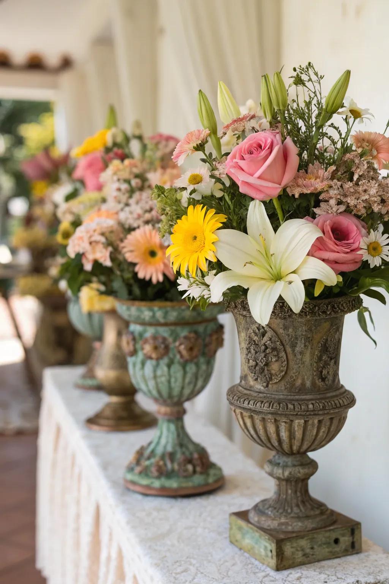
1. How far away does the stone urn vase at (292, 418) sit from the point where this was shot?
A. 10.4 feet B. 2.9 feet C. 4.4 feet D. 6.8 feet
C
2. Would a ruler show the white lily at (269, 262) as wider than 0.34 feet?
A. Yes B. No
A
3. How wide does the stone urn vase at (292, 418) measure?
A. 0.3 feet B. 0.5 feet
B
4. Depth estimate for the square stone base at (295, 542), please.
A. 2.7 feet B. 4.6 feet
B
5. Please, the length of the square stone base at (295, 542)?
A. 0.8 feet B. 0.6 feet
B
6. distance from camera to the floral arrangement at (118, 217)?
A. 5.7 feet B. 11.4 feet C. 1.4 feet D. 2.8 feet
A
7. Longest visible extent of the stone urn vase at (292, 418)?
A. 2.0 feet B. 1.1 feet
B
